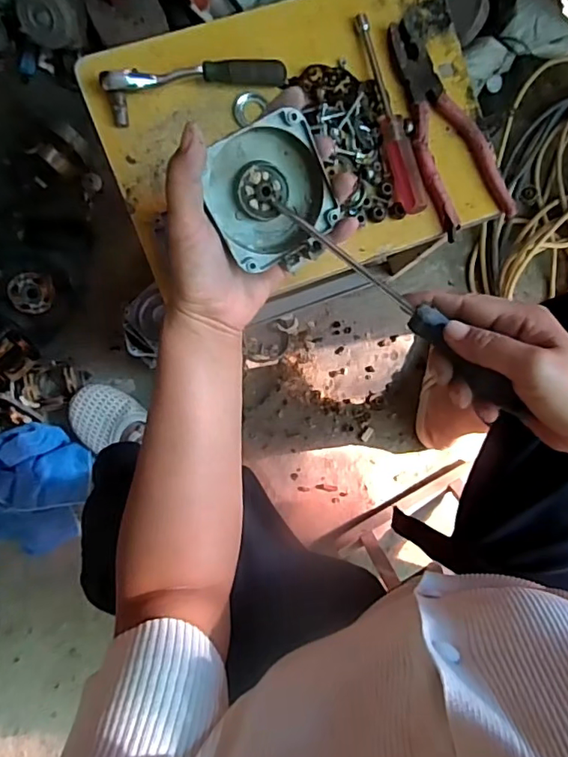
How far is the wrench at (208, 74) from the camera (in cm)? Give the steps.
Edges: (108, 100), (287, 76)
Actual size across the line of sight ≈ 15.3 cm
Apparent size = √((287 - 108)² + (100 - 76)²) = 181 px
Focal length ≈ 540 px
Distance from the camera = focal length · actual size / apparent size = 540 · 15.3 / 181 = 45.6 cm
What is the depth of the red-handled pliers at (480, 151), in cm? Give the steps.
Edges: (391, 25), (514, 215)
Actual size across the line of sight ≈ 20.6 cm
Apparent size = √((514 - 391)² + (215 - 25)²) = 226 px
Distance from the camera = focal length · actual size / apparent size = 540 · 20.6 / 226 = 49.2 cm
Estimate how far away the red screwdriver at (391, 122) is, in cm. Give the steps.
Edges: (355, 17), (415, 214)
Actual size across the line of sight ≈ 18.5 cm
Apparent size = √((415 - 355)² + (214 - 17)²) = 206 px
Distance from the camera = focal length · actual size / apparent size = 540 · 18.5 / 206 = 48.5 cm
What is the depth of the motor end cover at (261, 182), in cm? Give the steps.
Edges: (241, 128), (306, 258)
Actual size across the line of sight ≈ 9.7 cm
Apparent size = √((306 - 241)² + (258 - 128)²) = 145 px
Distance from the camera = focal length · actual size / apparent size = 540 · 9.7 / 145 = 36.1 cm
